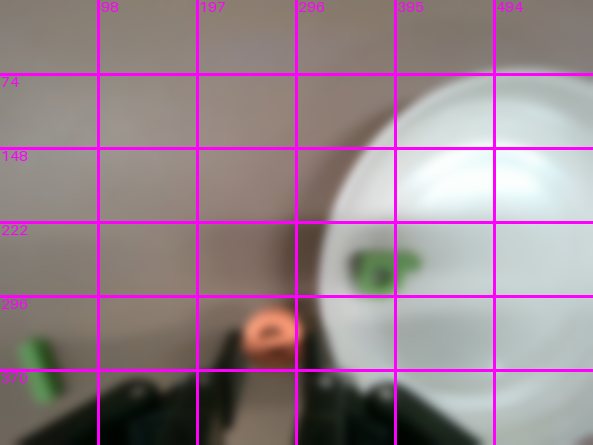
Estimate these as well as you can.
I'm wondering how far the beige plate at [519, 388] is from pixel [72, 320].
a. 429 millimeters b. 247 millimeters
b. 247 millimeters

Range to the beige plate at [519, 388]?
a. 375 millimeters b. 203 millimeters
b. 203 millimeters

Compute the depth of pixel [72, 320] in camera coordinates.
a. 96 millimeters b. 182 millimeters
b. 182 millimeters

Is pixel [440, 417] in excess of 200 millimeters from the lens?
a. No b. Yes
a. No

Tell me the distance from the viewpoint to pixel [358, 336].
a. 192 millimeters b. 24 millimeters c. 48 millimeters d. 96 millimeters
a. 192 millimeters

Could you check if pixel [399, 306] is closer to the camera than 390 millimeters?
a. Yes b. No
a. Yes

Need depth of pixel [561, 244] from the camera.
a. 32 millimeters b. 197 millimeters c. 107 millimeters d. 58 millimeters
b. 197 millimeters

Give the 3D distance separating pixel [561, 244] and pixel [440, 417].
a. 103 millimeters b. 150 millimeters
b. 150 millimeters

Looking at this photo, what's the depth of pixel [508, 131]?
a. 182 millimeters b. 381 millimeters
a. 182 millimeters

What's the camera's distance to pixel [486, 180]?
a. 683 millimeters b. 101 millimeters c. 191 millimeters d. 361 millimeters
c. 191 millimeters

